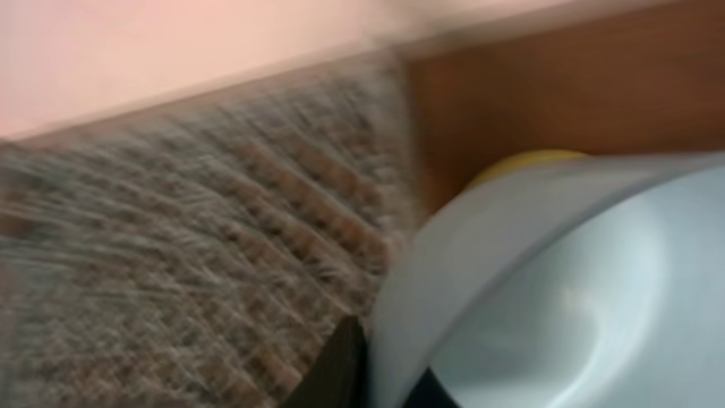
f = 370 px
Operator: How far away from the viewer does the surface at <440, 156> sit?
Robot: 15.3 in
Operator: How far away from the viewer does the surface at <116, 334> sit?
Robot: 16.1 in
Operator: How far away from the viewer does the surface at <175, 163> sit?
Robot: 17.5 in
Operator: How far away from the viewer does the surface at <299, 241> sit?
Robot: 15.1 in
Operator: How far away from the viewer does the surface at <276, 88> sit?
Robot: 17.8 in
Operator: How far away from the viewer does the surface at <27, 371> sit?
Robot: 16.4 in
